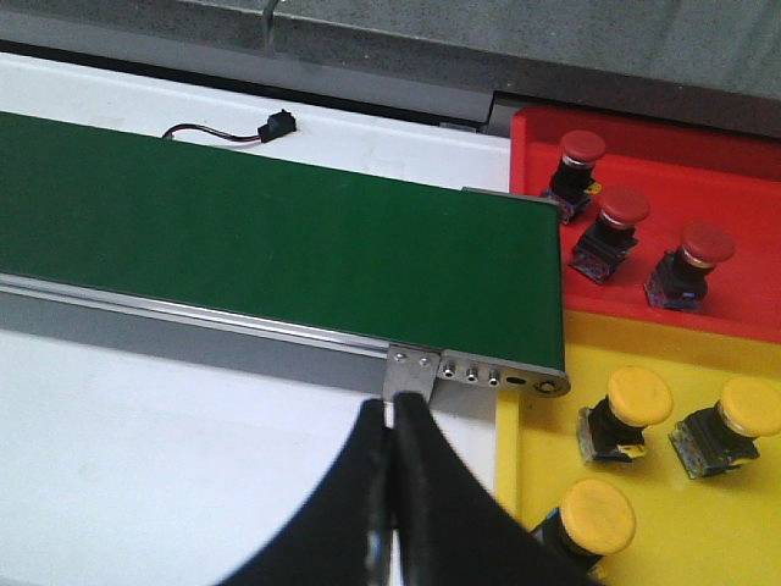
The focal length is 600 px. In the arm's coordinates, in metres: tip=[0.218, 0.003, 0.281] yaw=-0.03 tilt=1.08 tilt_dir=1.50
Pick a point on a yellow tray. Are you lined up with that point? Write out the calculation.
Yellow tray: pixel (709, 531)
Spot straight below the gripper: below the picture
Offset right in the picture ≈ 0.218 m
Offset up in the picture ≈ 0.080 m
Picture right, in the arm's axes = (cos(yaw), sin(yaw)) = (cos(-0.03), sin(-0.03)) = (1.000, -0.030)
Picture up, in the arm's axes = (-sin(yaw), cos(yaw)) = (0.030, 1.000)
Move = offset right × picture right + offset up × picture up = 0.218 × (1.000, -0.030) + 0.080 × (0.030, 1.000) = (0.220, 0.073) m
Target = tip + move = (0.218, 0.003) + (0.220, 0.073) = (0.438, 0.076) m
Distance to move = √(0.220² + 0.073²) = 0.232 m
Lined up (within 0.02 m)? 0.232 ≥ 0.02, so no
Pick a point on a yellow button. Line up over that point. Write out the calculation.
Yellow button: pixel (598, 515)
Spot straight below the gripper: below the picture
Offset right in the picture ≈ 0.117 m
Offset up in the picture ≈ 0.060 m
Picture right, in the arm's axes = (cos(yaw), sin(yaw)) = (cos(-0.03), sin(-0.03)) = (1.000, -0.030)
Picture up, in the arm's axes = (-sin(yaw), cos(yaw)) = (0.030, 1.000)
Move = offset right × picture right + offset up × picture up = 0.117 × (1.000, -0.030) + 0.060 × (0.030, 1.000) = (0.119, 0.056) m
Target = tip + move = (0.218, 0.003) + (0.119, 0.056) = (0.337, 0.059) m
Distance to move = √(0.119² + 0.056²) = 0.132 m
Lined up before moving (within 0.02 m)? 0.132 ≥ 0.02, so no
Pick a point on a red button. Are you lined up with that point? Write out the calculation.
Red button: pixel (581, 145)
Spot straight below the gripper: below the picture
Offset right in the picture ≈ 0.169 m
Offset up in the picture ≈ 0.357 m
Picture right, in the arm's axes = (cos(yaw), sin(yaw)) = (cos(-0.03), sin(-0.03)) = (1.000, -0.030)
Picture up, in the arm's axes = (-sin(yaw), cos(yaw)) = (0.030, 1.000)
Move = offset right × picture right + offset up × picture up = 0.169 × (1.000, -0.030) + 0.357 × (0.030, 1.000) = (0.180, 0.352) m
Target = tip + move = (0.218, 0.003) + (0.180, 0.352) = (0.398, 0.355) m
Distance to move = √(0.180² + 0.352²) = 0.395 m
Lined up (within 0.02 m)? 0.395 ≥ 0.02, so no
